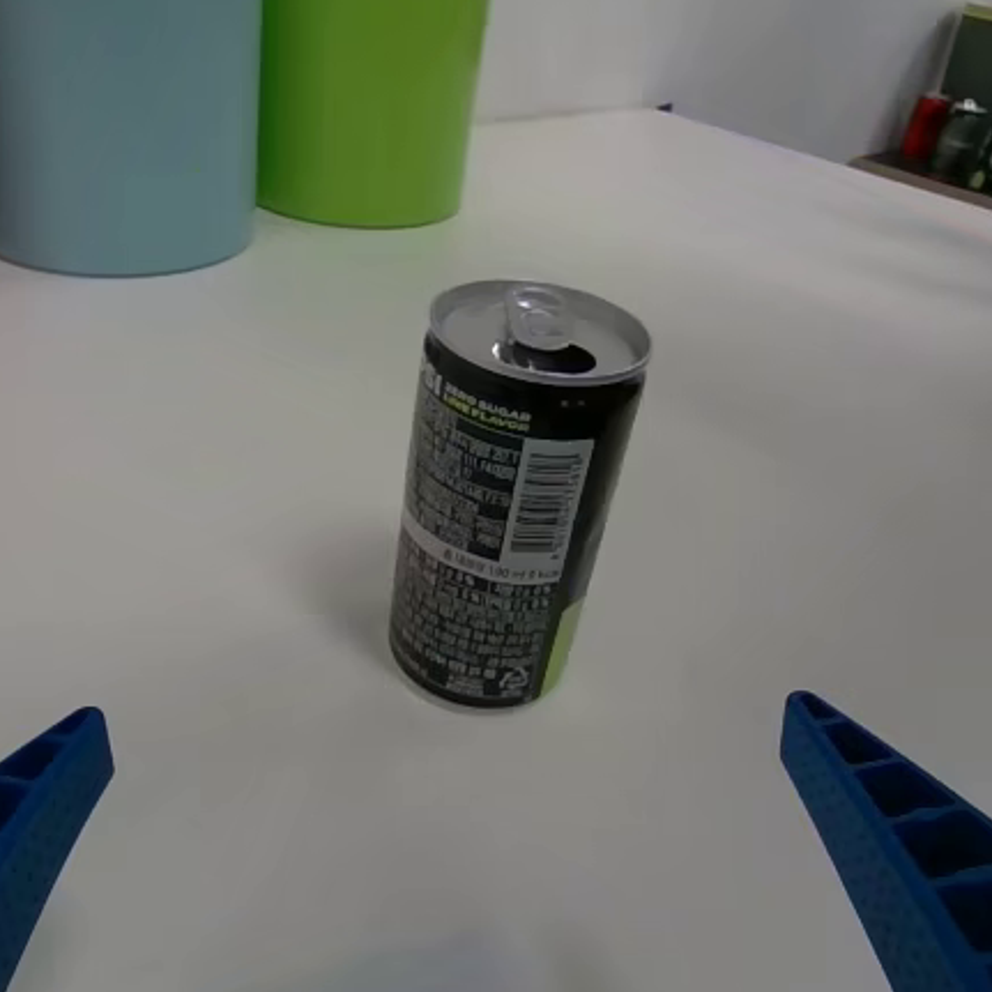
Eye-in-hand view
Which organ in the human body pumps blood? The heart
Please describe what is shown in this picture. An opened black can of zero sugar, lime flavor drink stands on a white surface between two blue gripper fingers, with a blue-grey container and a green container behind it.
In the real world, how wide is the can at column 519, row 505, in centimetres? 4.9
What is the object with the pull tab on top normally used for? Holding a beverage
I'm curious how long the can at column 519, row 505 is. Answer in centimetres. 11.1
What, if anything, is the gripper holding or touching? The gripper is not holding or touching anything.
